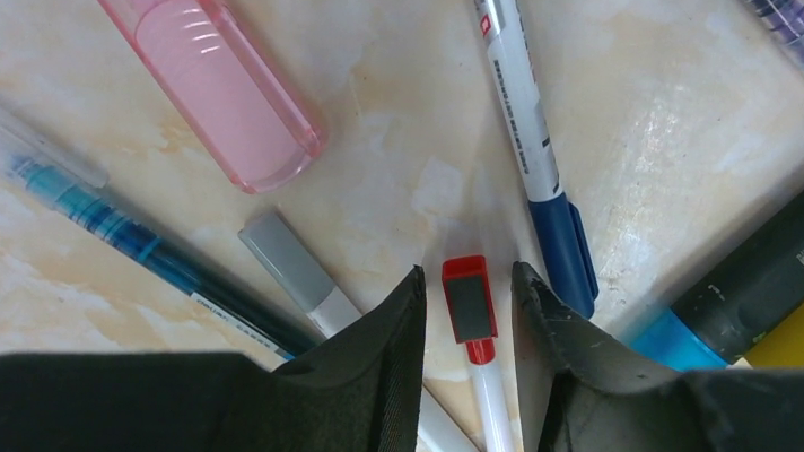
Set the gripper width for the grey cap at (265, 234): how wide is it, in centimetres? 1.2 centimetres or so.
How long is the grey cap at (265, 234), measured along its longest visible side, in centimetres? 3.0 centimetres or so.
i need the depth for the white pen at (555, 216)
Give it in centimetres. Depth: 13.5 centimetres.
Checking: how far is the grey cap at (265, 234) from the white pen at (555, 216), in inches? approx 3.2 inches
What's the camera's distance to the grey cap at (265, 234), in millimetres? Depth: 138 millimetres.
